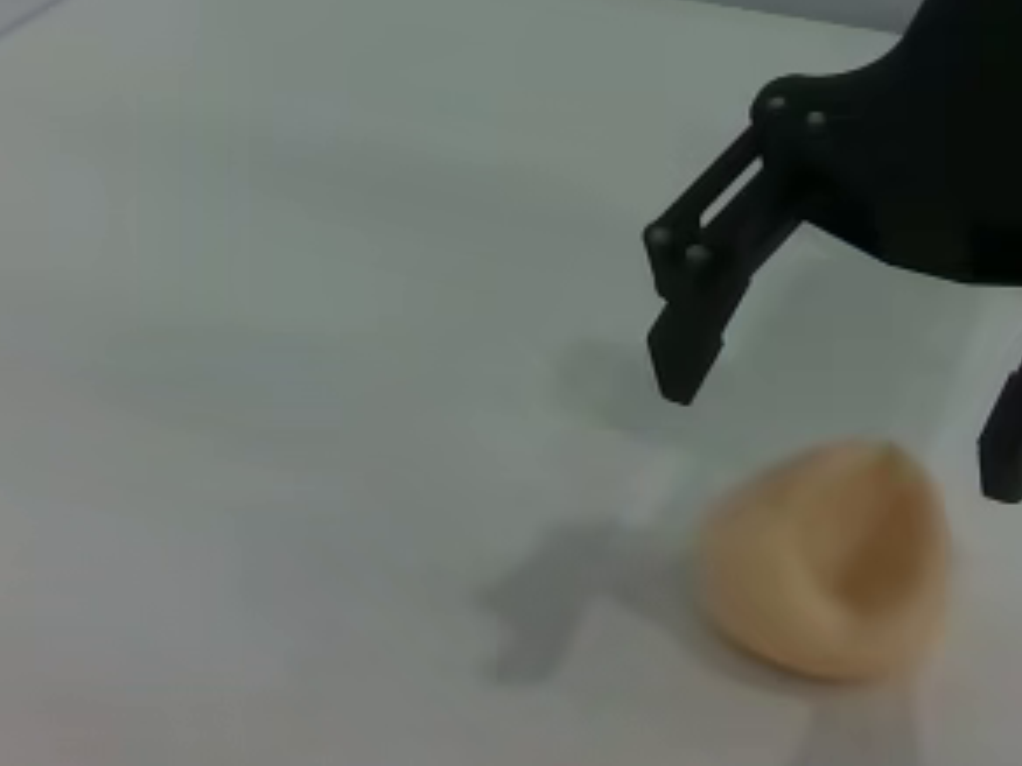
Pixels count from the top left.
will need to grip the pastry, how wide is it
[cm] Answer in JSON. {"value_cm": 6}
camera to the pastry distance pls
[cm] Answer in JSON. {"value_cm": 48}
